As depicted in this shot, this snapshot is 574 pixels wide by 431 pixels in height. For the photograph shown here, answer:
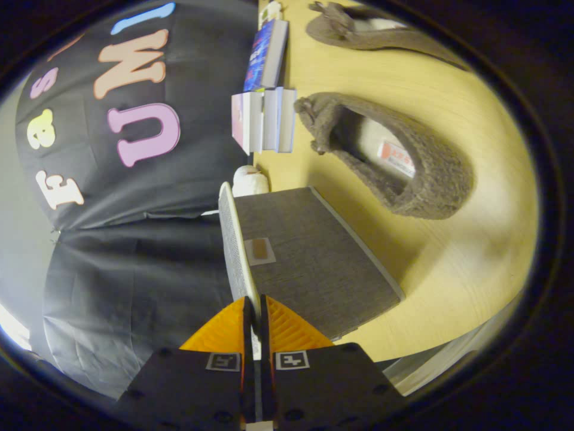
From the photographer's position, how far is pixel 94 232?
0.677 meters

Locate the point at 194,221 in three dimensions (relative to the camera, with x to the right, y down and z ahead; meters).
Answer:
(-0.460, 0.030, 0.897)

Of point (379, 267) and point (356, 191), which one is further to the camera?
point (356, 191)

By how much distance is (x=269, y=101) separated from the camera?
0.351 meters

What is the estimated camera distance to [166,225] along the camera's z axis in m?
0.836

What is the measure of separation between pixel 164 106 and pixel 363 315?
3.089ft

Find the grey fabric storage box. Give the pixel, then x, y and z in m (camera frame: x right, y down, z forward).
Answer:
[324, 269], at (0.043, 0.067, 0.207)

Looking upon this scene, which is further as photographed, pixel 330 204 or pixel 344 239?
pixel 330 204

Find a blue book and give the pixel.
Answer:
(265, 55)

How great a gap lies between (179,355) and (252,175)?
1.901 ft

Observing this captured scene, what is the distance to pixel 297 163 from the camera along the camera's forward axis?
16.70 inches

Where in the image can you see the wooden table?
[467,257]

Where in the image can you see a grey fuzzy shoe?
(408, 173)

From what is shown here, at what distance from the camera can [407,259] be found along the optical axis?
0.611ft

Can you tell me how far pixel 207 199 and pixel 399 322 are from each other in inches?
38.35

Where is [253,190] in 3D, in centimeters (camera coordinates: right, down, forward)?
(-10.0, -9.0, 59.0)

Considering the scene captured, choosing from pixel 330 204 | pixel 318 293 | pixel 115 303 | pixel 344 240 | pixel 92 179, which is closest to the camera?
pixel 318 293

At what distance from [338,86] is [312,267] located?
0.299 metres

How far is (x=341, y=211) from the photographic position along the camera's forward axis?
11.95 inches

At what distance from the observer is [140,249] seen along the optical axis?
696 mm

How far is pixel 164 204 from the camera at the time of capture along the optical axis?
34.17 inches
